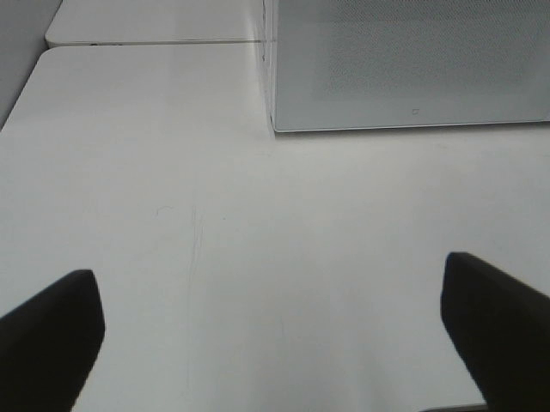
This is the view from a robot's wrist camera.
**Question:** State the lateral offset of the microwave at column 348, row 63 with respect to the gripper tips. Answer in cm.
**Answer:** 8.9 centimeters to the right

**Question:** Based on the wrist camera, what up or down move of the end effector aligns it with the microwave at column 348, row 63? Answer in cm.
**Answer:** 3.3 centimeters up

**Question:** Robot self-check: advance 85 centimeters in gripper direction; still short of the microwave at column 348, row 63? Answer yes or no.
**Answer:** no

